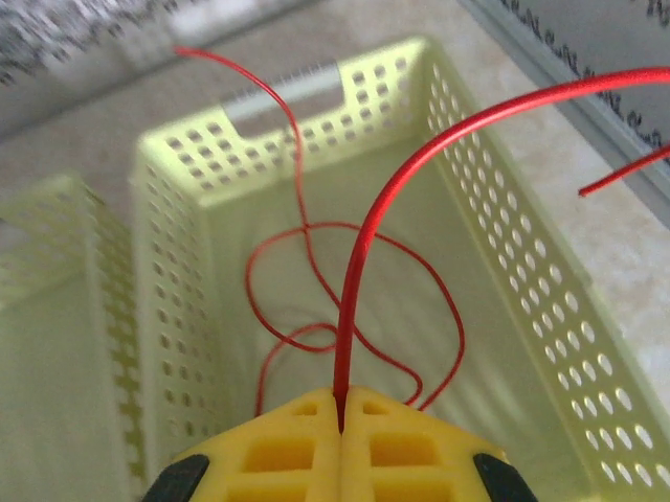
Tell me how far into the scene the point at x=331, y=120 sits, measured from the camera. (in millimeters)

297

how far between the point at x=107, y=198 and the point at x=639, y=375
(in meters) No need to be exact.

0.39

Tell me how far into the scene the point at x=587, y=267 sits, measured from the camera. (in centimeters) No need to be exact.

26

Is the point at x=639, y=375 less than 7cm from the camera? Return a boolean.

False

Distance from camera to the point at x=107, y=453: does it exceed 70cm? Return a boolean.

False

